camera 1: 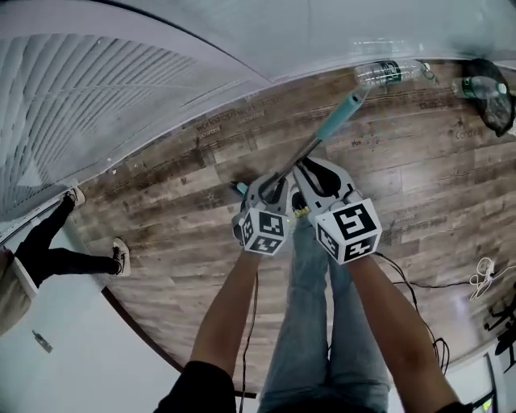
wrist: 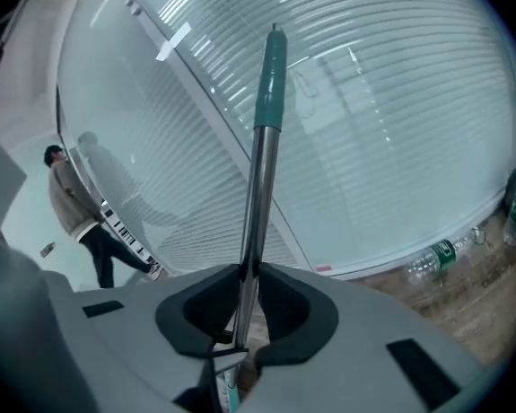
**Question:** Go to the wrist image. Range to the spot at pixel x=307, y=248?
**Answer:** 16.8 inches or so.

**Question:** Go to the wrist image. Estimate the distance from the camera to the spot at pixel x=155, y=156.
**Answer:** Approximately 14.3 inches.

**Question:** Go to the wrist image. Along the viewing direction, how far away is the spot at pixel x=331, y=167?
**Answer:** I'd estimate 10.9 inches.

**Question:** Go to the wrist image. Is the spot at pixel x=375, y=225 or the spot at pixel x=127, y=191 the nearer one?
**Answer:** The spot at pixel x=375, y=225 sits closer.

